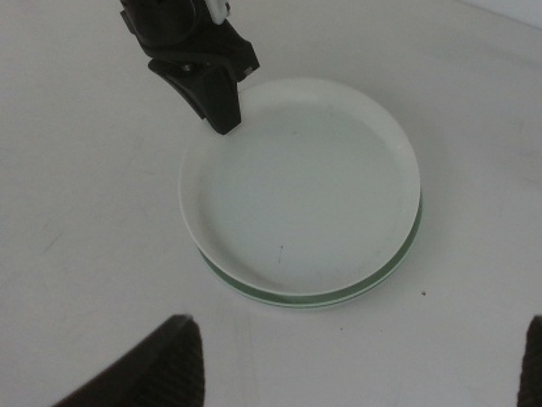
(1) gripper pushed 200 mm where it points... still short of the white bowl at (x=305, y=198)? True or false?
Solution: True.
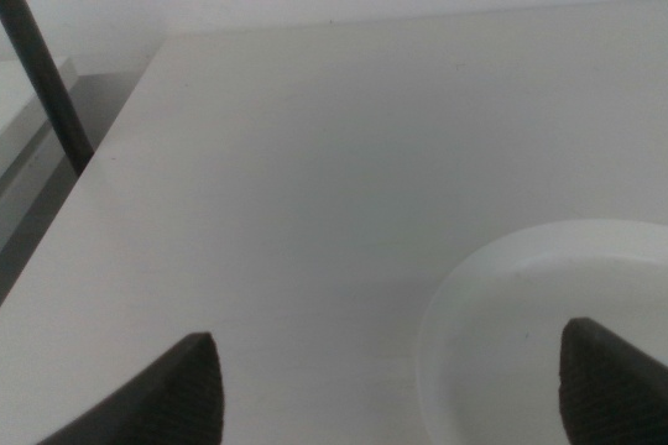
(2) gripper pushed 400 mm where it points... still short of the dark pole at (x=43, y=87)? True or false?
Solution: False.
